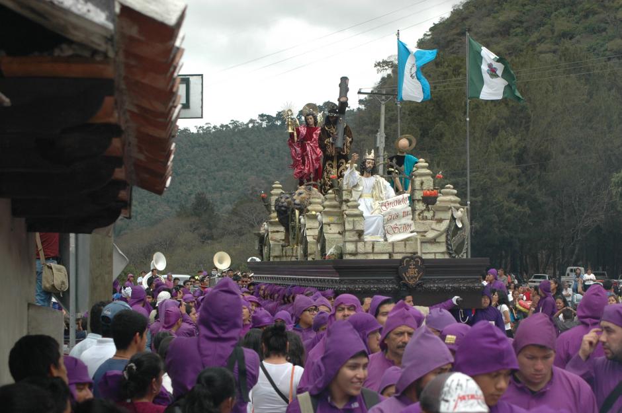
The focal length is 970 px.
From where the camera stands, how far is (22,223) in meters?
7.32

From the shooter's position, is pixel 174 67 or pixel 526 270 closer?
pixel 174 67

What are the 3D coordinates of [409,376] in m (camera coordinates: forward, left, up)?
(5.04, -0.51, -0.88)

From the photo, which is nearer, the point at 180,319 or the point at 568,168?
the point at 180,319

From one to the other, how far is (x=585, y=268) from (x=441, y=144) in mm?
12827

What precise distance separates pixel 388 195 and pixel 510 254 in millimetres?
45080

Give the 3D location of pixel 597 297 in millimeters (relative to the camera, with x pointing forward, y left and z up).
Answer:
(8281, -2440, -771)

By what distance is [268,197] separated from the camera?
26750 mm

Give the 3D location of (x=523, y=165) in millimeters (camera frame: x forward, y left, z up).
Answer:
(60906, -13308, 2566)

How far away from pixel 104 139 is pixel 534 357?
2901mm

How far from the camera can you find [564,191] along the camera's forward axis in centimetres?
5869

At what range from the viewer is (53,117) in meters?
3.79

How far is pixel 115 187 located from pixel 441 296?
11.6m

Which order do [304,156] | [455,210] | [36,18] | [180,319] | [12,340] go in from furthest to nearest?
[304,156] > [455,210] > [180,319] > [12,340] > [36,18]

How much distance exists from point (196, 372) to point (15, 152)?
2.44 metres

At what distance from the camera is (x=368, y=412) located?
5051 millimetres

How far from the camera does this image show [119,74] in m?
3.73

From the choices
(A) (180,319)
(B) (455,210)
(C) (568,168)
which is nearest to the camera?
(A) (180,319)

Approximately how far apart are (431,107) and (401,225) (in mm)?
47536

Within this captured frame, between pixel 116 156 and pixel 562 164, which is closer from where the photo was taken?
pixel 116 156

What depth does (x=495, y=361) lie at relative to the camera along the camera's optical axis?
4.78 m

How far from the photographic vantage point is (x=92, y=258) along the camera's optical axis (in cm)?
1236

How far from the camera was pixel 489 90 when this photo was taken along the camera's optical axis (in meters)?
31.6
